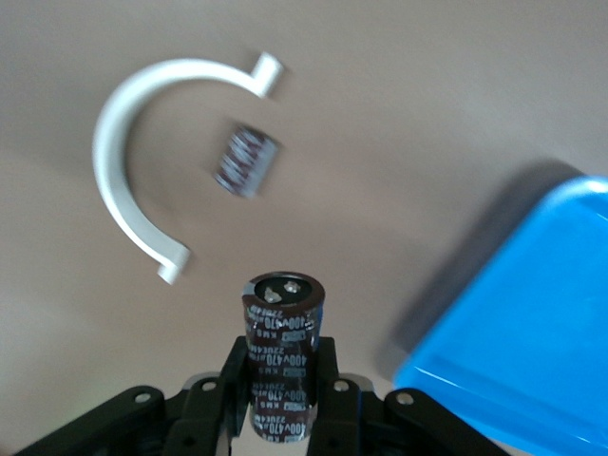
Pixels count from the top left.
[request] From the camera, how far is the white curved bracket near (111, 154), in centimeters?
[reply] 27.8 cm
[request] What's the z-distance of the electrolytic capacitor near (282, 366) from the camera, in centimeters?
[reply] 13.0 cm
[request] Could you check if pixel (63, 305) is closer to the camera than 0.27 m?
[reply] No
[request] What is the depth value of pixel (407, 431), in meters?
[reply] 0.101 m
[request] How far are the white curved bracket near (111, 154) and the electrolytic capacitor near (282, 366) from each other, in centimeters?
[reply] 23.0 cm
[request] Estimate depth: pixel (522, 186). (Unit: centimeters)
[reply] 29.8 cm
